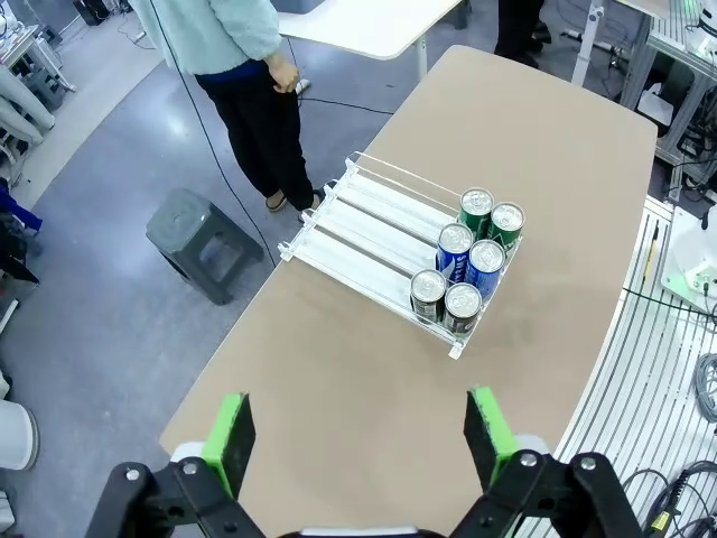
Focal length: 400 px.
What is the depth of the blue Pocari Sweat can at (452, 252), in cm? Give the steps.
Physical span ≈ 4.4 cm
Opposite edges: (438, 249), (467, 256)
Span in the image = √((467 - 438)² + (256 - 249)²) = 30 px
Depth = focal length · physical span / span in the image = 400 · 4.4 / 30 = 58.7 cm
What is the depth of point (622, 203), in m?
0.704
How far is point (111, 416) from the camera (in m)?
1.610
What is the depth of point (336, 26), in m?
1.097
